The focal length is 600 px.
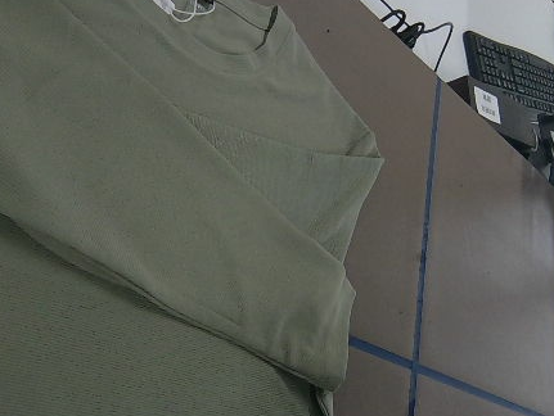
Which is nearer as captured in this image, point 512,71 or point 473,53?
point 473,53

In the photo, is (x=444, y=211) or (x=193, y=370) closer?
(x=193, y=370)

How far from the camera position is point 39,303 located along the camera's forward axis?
39.1cm

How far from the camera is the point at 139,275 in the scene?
0.433 metres

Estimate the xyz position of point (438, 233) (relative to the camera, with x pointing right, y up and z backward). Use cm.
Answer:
(20.4, -3.2, -74.6)

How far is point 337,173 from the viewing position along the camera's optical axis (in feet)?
2.023

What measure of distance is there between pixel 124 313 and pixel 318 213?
8.99 inches

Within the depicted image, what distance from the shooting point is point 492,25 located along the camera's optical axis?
1230mm

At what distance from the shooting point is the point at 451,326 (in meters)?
0.723

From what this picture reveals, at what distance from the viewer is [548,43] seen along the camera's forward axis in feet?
4.752

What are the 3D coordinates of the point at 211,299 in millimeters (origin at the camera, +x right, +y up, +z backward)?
(-52, -73, -478)

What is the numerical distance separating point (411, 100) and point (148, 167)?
0.415 metres

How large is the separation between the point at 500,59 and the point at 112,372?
1039 mm

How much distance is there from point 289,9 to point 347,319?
32.4 cm

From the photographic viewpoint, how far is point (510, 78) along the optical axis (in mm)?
1199

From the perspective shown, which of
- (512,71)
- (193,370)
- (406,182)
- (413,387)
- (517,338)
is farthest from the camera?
(512,71)

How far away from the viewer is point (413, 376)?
65.0 cm

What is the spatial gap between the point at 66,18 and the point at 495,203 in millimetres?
651

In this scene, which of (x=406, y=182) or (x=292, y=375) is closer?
(x=292, y=375)

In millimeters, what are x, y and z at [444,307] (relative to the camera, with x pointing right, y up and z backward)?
(203, -121, -720)

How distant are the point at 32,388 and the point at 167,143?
0.679ft

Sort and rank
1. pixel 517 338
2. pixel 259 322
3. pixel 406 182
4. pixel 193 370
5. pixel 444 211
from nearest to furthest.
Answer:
1. pixel 193 370
2. pixel 259 322
3. pixel 406 182
4. pixel 444 211
5. pixel 517 338

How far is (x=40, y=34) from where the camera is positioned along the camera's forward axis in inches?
16.88
